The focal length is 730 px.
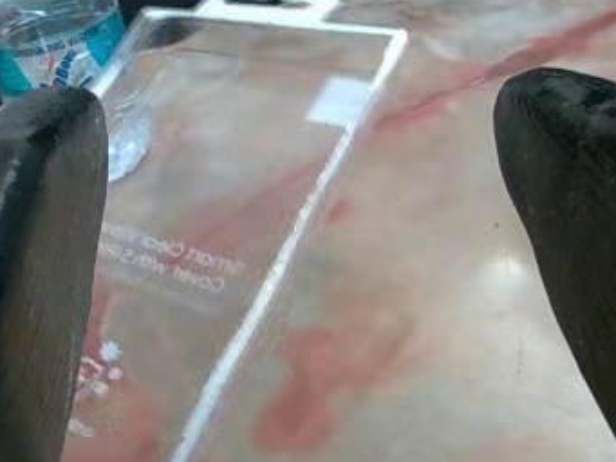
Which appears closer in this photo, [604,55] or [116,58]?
[116,58]

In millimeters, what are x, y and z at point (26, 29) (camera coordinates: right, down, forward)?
(-93, -67, 228)

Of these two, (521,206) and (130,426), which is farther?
(130,426)

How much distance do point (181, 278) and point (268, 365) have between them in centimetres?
4.5

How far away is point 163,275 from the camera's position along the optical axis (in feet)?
0.750

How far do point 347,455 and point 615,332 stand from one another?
0.356 ft

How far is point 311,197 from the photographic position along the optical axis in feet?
0.826

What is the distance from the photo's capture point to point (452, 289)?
213mm

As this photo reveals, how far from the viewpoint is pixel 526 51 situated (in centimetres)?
32.0

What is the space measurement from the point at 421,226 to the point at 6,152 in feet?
0.589

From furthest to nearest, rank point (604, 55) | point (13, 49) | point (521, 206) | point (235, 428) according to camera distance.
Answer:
point (604, 55)
point (13, 49)
point (235, 428)
point (521, 206)

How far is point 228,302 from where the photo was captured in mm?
217

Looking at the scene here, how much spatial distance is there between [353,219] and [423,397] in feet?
0.236

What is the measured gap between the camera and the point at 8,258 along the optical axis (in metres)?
0.059

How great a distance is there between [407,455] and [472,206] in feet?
0.305

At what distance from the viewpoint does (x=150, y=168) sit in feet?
0.909

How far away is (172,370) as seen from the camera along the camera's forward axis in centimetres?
19.9

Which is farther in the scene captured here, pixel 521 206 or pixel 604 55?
pixel 604 55

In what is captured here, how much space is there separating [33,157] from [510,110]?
0.196ft

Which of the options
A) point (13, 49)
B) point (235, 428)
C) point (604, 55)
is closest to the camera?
point (235, 428)

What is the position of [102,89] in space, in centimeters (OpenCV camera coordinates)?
(-7.2, -5.0, 24.7)

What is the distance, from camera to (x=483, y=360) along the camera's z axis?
0.632 ft

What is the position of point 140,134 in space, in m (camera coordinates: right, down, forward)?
(-0.066, -0.039, 0.280)
